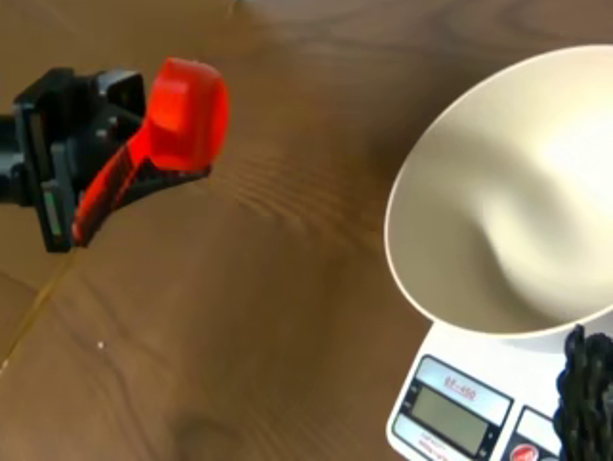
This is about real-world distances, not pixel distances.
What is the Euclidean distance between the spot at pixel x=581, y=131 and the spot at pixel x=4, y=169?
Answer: Approx. 33.0 cm.
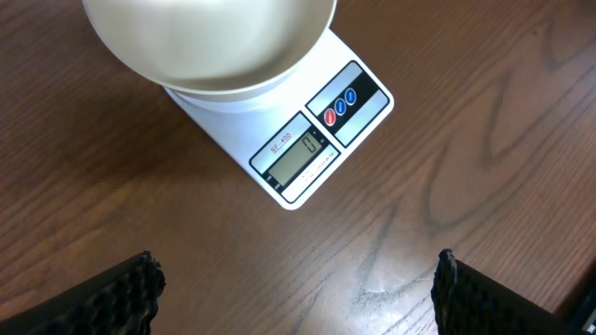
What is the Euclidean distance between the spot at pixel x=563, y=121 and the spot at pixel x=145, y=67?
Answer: Approx. 41.5 cm.
